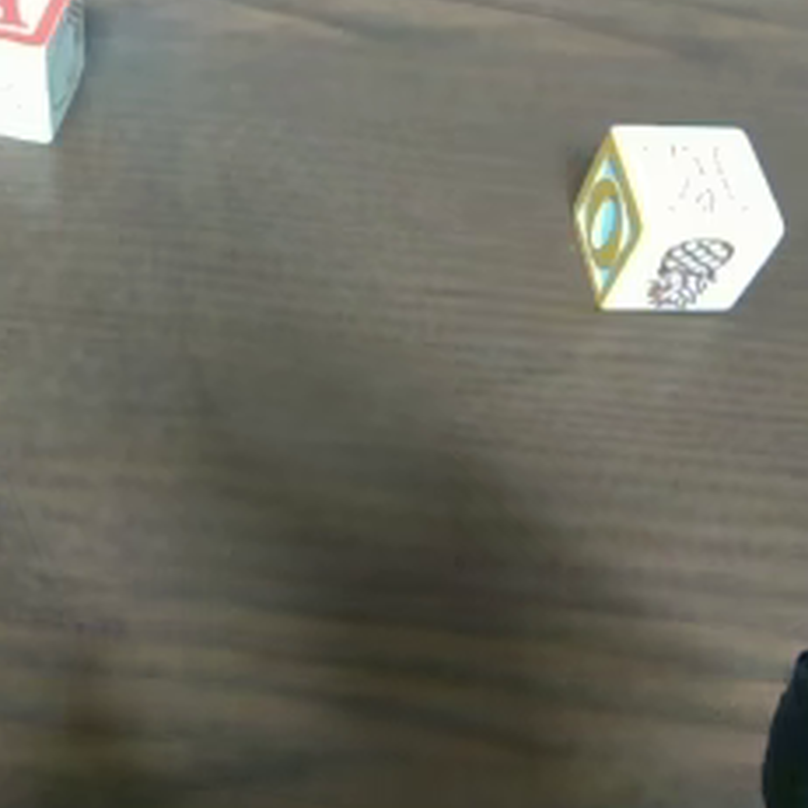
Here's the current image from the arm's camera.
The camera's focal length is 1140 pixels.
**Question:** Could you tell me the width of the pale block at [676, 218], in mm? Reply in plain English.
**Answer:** To fit around the pale block at [676, 218], the fingers should spread 43 mm.

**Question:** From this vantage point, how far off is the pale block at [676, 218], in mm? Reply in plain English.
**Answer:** The camera's distance to the pale block at [676, 218] comes out to 230 mm.

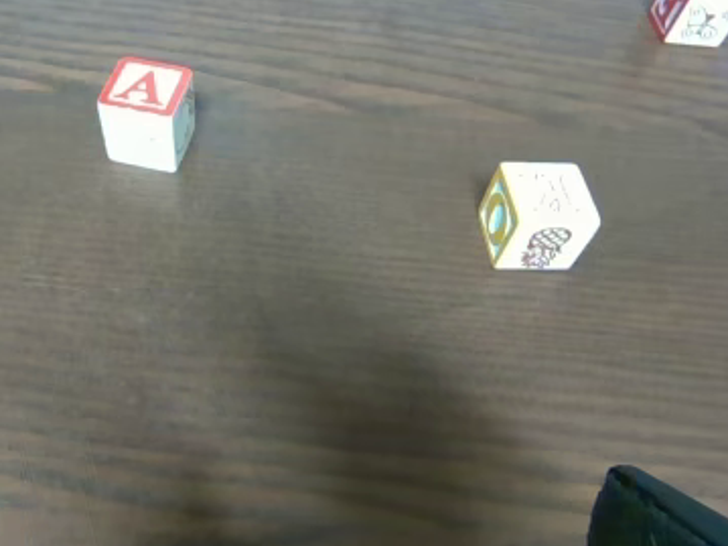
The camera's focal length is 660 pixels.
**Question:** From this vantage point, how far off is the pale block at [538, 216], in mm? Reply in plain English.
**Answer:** The camera's distance to the pale block at [538, 216] comes out to 230 mm.

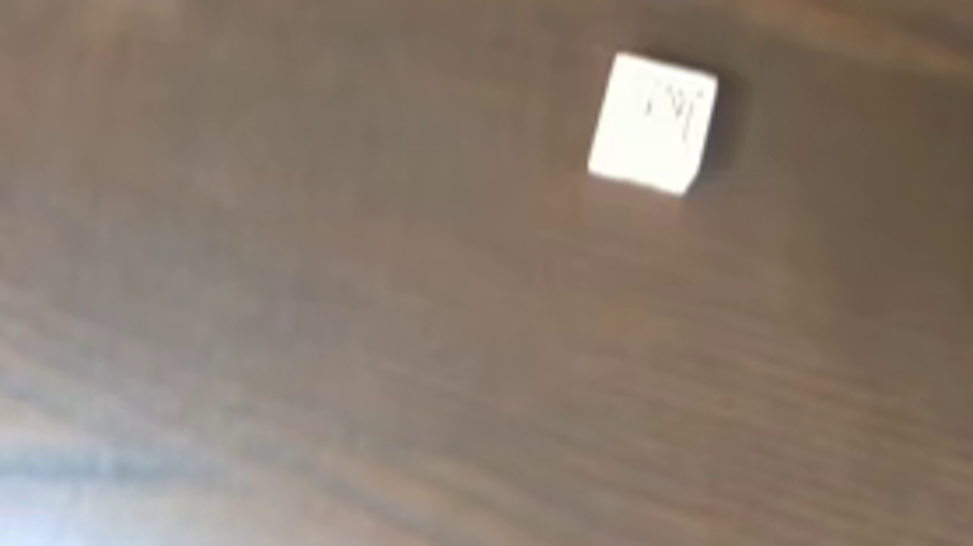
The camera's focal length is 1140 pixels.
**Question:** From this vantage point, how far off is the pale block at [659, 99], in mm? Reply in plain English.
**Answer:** The camera's distance to the pale block at [659, 99] comes out to 328 mm.

